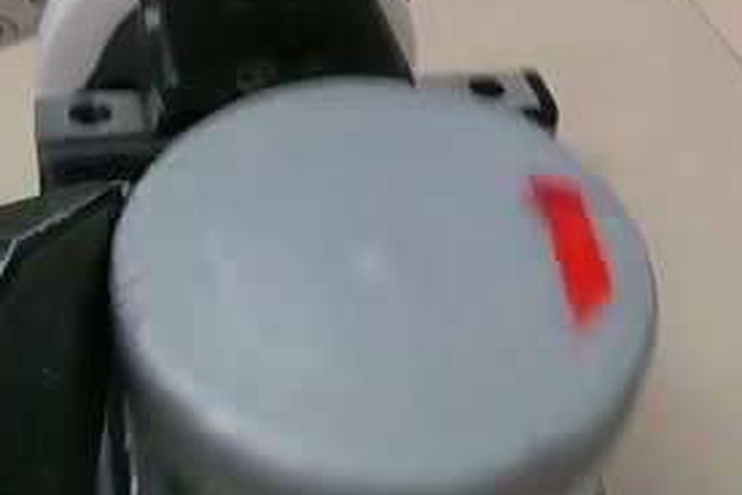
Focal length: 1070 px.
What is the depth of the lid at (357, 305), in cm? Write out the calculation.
Real span ≈ 4.6 cm
Opposite edges: (114, 283), (652, 333)
Span in the image = √((652 − 114)² + (333 − 283)²) = 540 px
Depth = focal length × real span / span in the image = 1070 × 4.6 / 540 = 9.1 cm
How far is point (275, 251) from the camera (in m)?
0.092
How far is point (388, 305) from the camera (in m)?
0.089
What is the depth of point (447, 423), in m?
0.082
